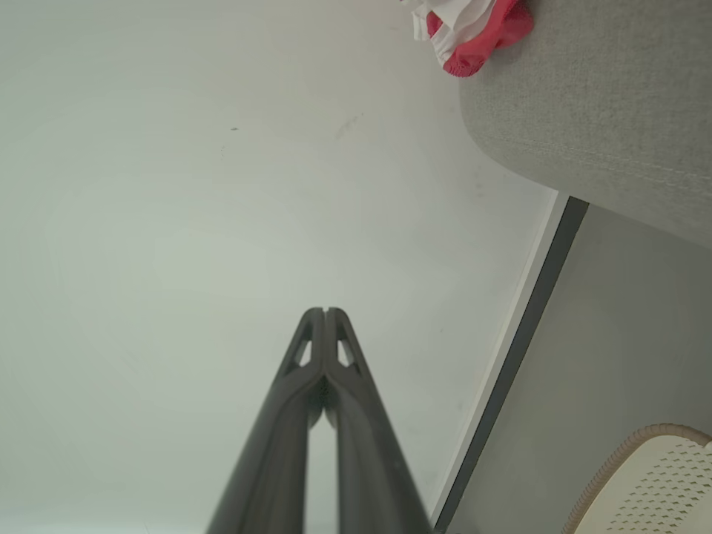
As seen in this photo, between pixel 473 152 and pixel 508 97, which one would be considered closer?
pixel 508 97

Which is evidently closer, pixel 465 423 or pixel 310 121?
pixel 310 121

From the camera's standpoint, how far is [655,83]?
18.3cm

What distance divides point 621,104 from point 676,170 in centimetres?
4.5

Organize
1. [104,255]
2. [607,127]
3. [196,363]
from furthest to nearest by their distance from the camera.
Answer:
[196,363], [104,255], [607,127]

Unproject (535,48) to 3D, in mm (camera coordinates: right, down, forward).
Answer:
(122, -150, 267)

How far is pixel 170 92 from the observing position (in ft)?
1.672

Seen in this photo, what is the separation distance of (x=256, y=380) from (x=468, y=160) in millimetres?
553

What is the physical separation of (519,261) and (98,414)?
0.882m

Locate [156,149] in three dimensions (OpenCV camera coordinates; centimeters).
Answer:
(-29.9, -17.5, 53.3)

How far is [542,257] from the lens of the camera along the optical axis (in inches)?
26.66

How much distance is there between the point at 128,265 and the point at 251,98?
13.36 inches

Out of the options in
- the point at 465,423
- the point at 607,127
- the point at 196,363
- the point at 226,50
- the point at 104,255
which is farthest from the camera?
the point at 465,423

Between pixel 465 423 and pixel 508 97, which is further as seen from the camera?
pixel 465 423

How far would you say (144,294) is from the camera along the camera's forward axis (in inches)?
24.07

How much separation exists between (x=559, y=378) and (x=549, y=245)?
0.253 m

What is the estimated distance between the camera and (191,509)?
0.822 metres

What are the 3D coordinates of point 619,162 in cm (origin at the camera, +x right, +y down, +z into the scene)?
(15.1, -6.0, 22.2)

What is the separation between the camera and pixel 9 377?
2.060 feet

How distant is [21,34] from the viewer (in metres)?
0.451

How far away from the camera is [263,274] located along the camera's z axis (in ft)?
2.054

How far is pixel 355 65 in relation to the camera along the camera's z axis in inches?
20.84

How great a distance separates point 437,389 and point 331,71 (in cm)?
61.8
